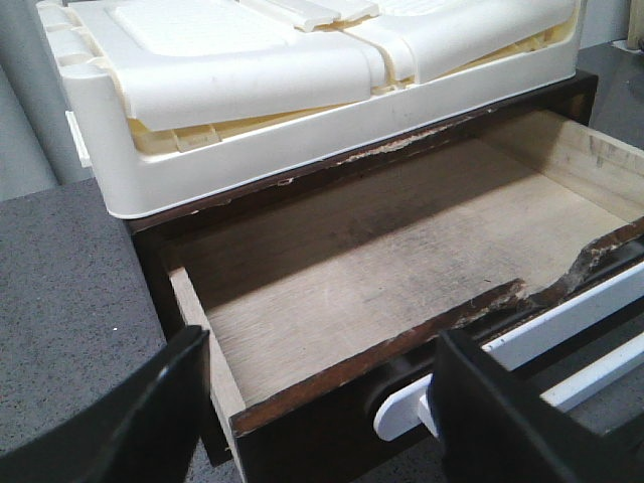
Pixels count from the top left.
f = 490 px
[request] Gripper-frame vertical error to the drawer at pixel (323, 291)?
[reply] 0.081 m down
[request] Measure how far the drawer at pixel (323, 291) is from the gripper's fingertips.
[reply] about 0.202 m
